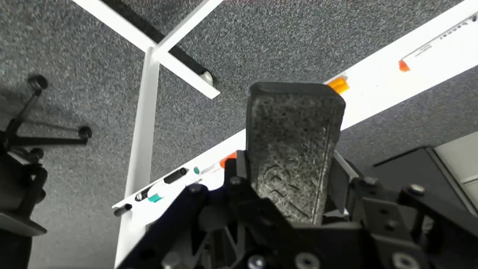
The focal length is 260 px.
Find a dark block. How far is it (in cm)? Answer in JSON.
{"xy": [295, 127], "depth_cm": 13.9}
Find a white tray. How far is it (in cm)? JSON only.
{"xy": [376, 88], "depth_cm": 35.1}
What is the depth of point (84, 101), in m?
1.293
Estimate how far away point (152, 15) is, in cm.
100.2
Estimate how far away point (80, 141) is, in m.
1.408
